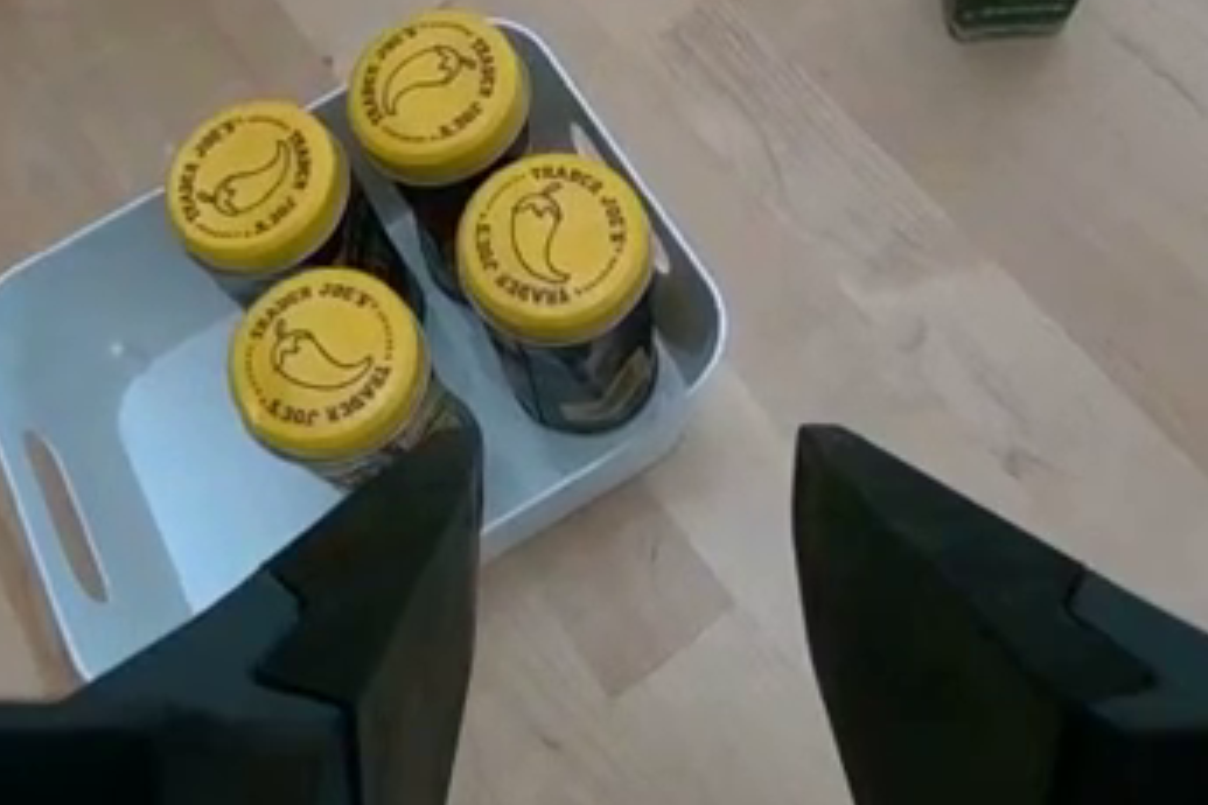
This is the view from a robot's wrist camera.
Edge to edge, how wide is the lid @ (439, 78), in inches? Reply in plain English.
Just about 1.9 inches.
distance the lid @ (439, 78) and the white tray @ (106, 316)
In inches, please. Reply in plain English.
About 5.9 inches apart.
